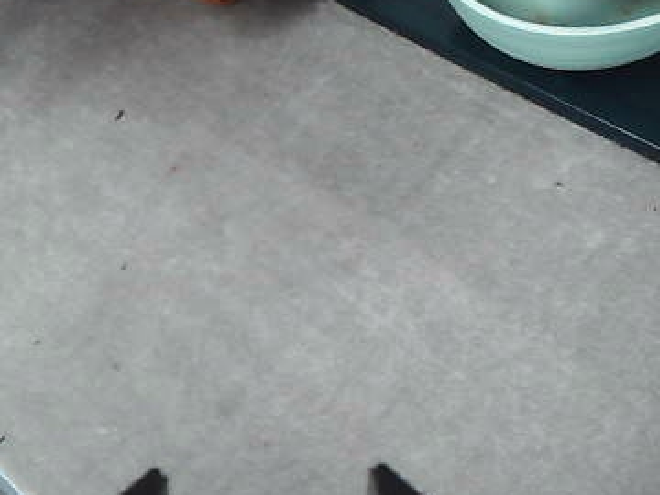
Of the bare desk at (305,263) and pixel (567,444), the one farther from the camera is the bare desk at (305,263).
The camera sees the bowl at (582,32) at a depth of 28cm.
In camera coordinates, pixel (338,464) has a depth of 30cm.
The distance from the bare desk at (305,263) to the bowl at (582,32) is 13cm.
